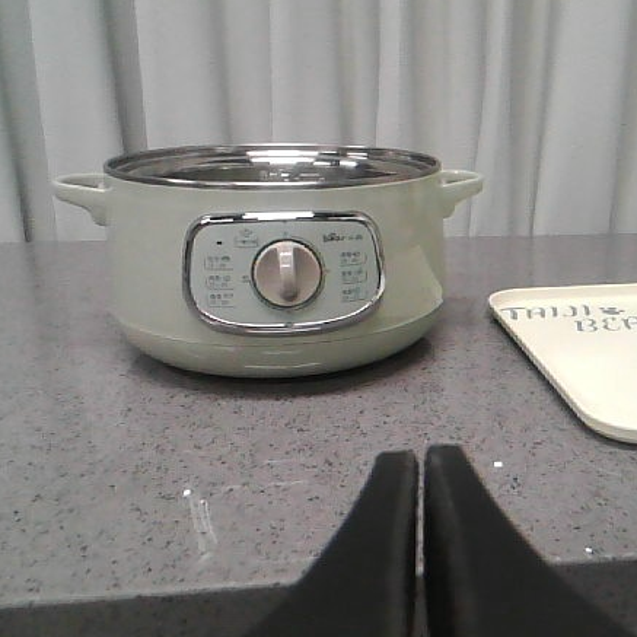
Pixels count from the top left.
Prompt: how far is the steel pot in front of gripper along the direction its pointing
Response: approx. 302 millimeters

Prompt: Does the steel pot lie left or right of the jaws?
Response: left

